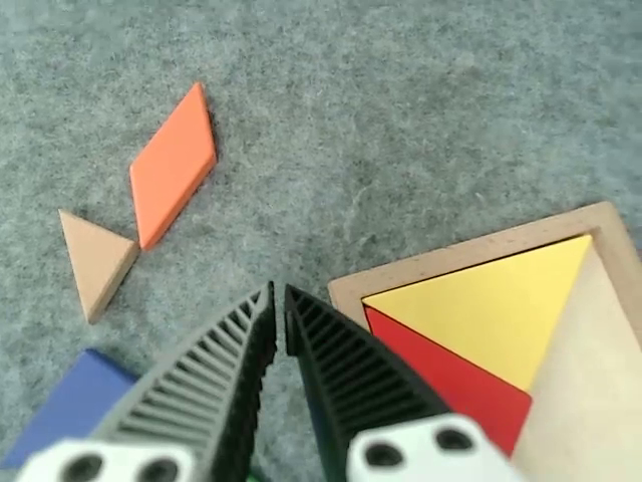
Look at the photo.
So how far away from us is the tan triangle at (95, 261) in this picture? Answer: About 6.7in
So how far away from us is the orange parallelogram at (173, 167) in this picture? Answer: About 7.1in
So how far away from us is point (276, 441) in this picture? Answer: About 6.3in
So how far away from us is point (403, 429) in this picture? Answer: About 3.0in
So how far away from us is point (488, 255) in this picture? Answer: About 6.8in
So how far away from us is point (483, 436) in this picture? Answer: About 3.0in
